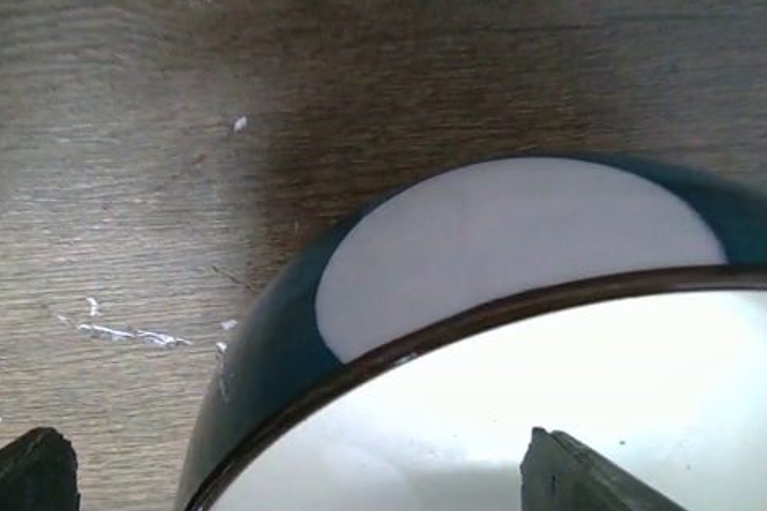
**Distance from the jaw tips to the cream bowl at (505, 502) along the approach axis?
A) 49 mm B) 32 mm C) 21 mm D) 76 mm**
B)

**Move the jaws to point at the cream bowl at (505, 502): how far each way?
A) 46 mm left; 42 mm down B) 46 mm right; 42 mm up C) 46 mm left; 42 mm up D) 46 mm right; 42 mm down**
D)

